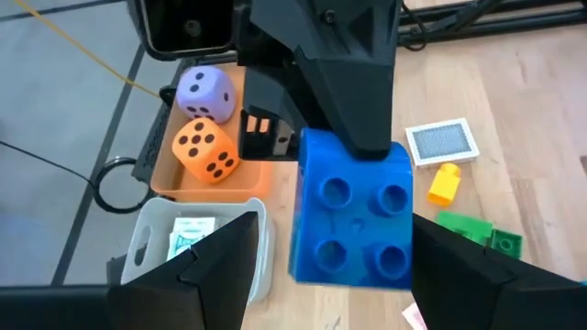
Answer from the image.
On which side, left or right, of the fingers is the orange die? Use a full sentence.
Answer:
Relative to the end effector, the orange die falls on the left.
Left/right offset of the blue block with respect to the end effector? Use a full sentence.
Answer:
Measured sideways from the fingers, the position of the blue block is 6 mm right.
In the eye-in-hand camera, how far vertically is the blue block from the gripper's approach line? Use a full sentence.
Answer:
The vertical component of the blue block's offset from the gripper axis, in the wrist image, is 16 mm up.
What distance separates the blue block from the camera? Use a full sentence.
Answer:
The blue block has a depth from the camera of 82 mm.
